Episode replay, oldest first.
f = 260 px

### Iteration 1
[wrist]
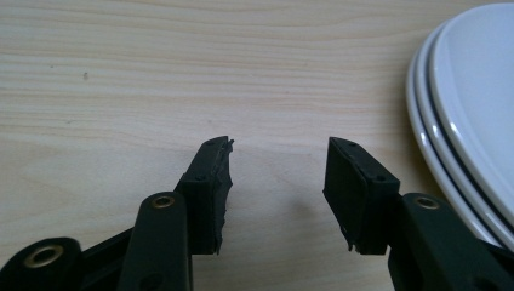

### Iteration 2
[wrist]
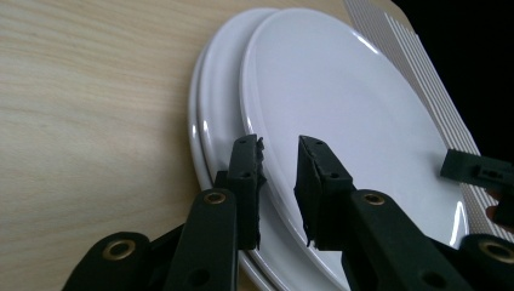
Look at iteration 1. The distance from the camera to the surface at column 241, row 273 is 10.0 cm.
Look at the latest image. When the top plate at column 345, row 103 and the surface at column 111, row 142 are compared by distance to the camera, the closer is the surface at column 111, row 142.

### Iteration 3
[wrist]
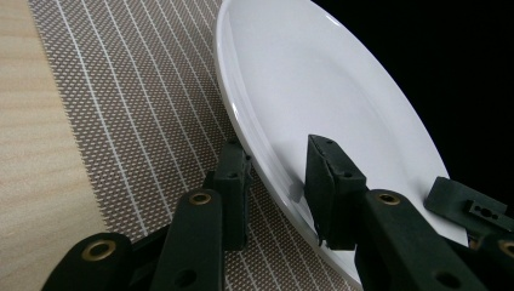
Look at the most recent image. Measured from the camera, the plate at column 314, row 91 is 19.0 cm away.
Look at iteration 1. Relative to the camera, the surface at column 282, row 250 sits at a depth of 10.6 cm.
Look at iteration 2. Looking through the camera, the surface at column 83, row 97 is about 10.8 cm away.
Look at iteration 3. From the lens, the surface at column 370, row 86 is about 24.4 cm away.
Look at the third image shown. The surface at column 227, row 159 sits 8.6 cm from the camera.
